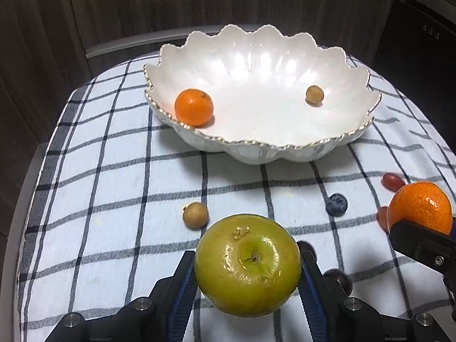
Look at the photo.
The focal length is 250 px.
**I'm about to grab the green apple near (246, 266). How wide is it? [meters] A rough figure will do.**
Probably around 0.04 m.

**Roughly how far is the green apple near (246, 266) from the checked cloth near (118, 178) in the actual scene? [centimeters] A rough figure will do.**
It's about 21 cm.

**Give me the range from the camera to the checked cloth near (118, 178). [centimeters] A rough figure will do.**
24 cm from the camera.

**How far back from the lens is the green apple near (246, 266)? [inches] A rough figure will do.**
Estimated at 4 in.

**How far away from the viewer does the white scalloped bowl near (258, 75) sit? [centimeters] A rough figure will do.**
It's 36 cm away.

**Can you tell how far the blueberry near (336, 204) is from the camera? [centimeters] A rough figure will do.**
Around 23 cm.

